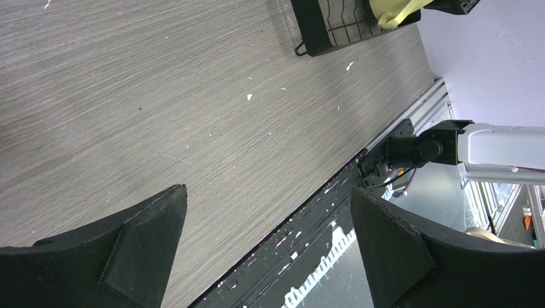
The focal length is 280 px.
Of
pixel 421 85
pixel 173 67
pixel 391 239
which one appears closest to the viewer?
pixel 391 239

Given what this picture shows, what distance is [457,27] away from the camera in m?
0.643

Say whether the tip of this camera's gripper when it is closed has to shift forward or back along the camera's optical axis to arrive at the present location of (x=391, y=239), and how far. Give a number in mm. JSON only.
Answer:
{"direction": "back", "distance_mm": 53}

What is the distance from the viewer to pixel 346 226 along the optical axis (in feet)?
1.674

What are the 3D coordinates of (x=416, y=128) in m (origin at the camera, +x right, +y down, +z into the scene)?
(0.338, -0.065, 0.648)

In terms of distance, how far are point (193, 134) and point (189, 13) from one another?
156mm

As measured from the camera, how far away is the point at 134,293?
91mm

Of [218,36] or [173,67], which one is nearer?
[173,67]

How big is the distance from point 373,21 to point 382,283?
21.59 inches

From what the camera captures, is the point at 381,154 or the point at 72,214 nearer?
the point at 72,214

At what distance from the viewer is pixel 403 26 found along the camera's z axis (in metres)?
0.583

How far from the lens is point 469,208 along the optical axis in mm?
801

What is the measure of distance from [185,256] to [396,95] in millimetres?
530

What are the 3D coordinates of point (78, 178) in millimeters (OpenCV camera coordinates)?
(-204, 24, 289)

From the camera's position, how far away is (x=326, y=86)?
49.1 centimetres

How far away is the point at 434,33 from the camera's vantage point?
2.229ft

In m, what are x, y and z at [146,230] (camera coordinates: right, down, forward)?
(-0.046, 0.027, 0.100)

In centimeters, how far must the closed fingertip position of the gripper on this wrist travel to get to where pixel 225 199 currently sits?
24.4

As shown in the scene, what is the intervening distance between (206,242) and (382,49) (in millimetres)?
513

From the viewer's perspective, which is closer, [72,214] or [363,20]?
[72,214]

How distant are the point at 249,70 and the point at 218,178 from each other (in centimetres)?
16.3

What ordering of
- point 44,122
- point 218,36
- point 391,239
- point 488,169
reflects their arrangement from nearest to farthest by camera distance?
point 391,239
point 44,122
point 218,36
point 488,169

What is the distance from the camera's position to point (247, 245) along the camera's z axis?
0.401m

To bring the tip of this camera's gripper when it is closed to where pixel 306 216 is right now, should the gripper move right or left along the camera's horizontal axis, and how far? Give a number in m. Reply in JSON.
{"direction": "right", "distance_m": 0.059}

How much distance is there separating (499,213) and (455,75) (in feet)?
1.824

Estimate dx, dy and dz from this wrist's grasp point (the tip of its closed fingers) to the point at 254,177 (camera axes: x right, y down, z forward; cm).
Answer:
(-2.3, 1.4, 25.9)

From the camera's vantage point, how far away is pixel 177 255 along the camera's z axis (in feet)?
1.132
